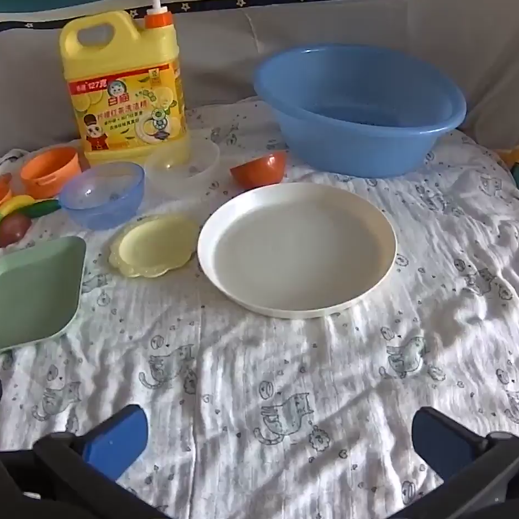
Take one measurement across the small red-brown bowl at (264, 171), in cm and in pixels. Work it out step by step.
Real size ≈ 5.9 cm
Edge pixels: (235, 181), (285, 164)
Size in the image = √((285 - 235)² + (181 - 164)²) = 53 px
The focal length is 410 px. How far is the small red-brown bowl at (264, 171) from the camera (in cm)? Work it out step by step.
Depth = focal length × real size / size in the image = 410 × 5.9 / 53 = 45.6 cm
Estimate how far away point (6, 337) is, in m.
0.334
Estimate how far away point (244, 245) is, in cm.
40.8
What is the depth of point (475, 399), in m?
0.282
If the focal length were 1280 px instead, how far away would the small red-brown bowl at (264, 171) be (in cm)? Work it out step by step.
Depth = focal length × real size / size in the image = 1280 × 5.9 / 53 = 142.5 cm
